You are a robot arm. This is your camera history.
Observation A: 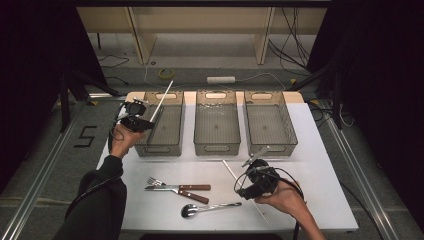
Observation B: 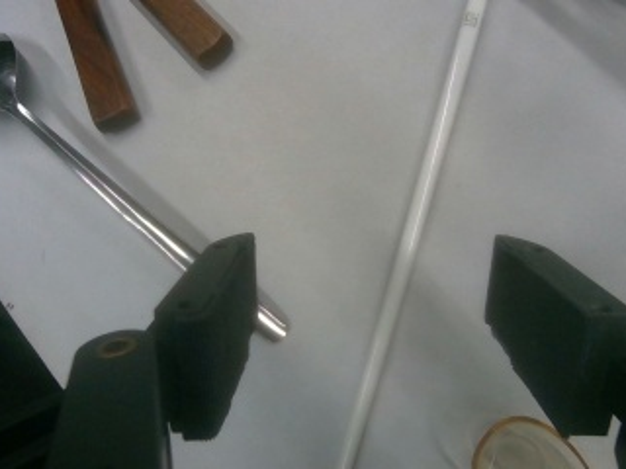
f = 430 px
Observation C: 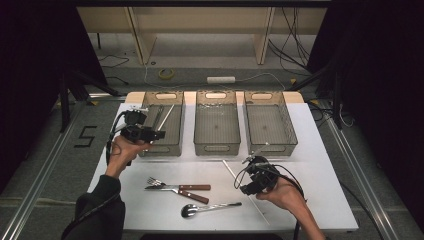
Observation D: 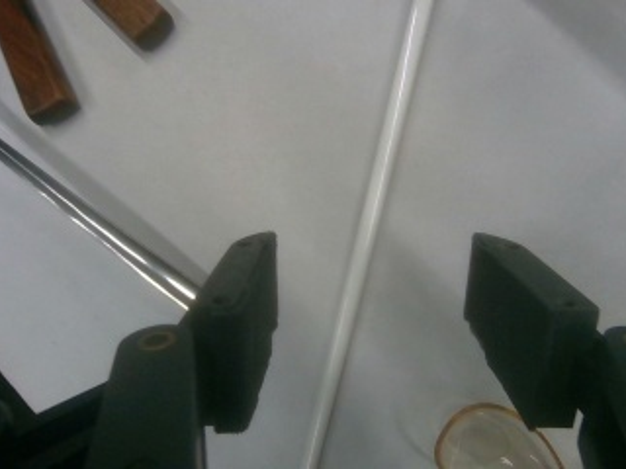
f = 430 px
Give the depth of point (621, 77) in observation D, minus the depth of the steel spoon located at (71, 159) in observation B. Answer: -4.0cm
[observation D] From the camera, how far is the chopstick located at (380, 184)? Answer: 14.2cm
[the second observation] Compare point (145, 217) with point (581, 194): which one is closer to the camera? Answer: Point (581, 194)
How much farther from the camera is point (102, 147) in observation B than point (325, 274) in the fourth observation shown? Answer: 2.9cm
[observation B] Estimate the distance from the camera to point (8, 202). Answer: 17.4cm
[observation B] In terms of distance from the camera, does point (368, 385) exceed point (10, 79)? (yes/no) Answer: No
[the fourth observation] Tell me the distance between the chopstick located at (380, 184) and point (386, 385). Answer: 6.6cm
